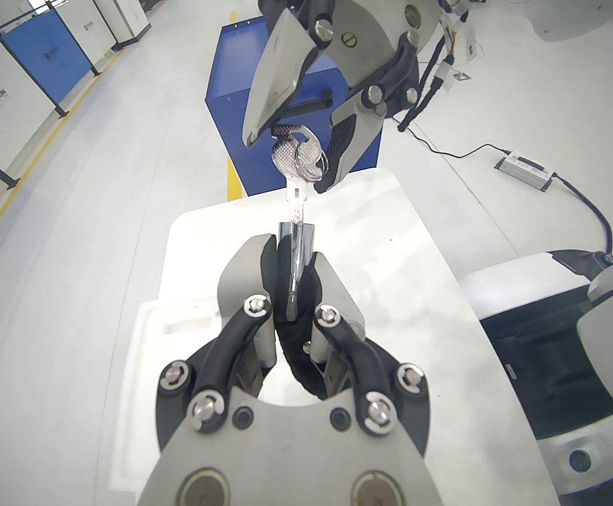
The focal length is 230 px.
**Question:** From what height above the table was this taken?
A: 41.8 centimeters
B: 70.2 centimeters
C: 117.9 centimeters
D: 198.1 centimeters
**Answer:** A

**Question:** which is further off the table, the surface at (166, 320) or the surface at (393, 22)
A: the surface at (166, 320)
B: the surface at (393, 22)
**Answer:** B

